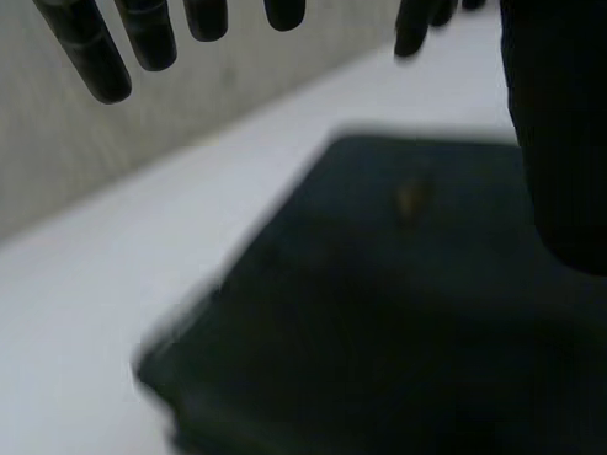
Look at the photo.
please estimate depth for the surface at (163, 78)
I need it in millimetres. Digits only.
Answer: 666
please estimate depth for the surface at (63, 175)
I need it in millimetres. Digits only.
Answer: 630
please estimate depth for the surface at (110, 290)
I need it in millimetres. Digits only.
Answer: 426
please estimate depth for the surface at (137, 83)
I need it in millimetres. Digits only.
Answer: 648
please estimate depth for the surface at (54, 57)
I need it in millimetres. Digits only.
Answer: 590
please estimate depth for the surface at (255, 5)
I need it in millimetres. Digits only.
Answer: 707
